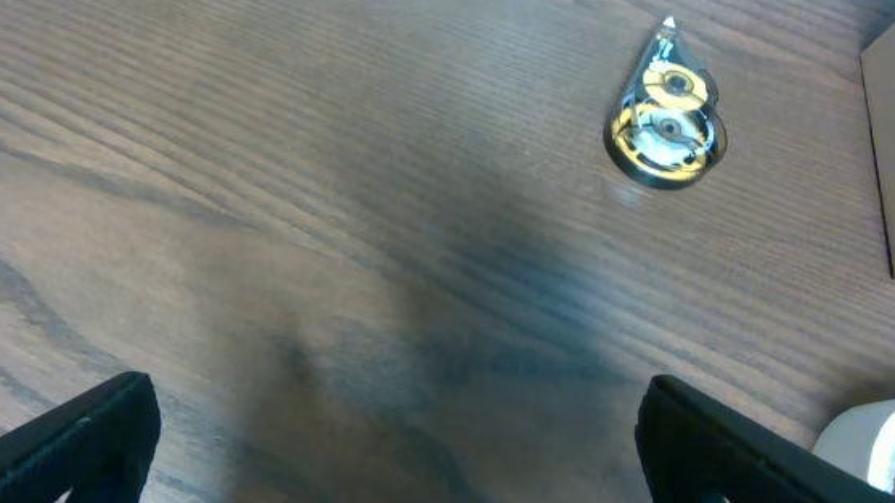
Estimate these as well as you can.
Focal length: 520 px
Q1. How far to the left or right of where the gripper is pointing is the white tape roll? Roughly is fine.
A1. right by 141 mm

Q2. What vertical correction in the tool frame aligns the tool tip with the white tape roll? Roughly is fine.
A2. down by 57 mm

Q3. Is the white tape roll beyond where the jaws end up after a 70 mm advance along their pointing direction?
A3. no

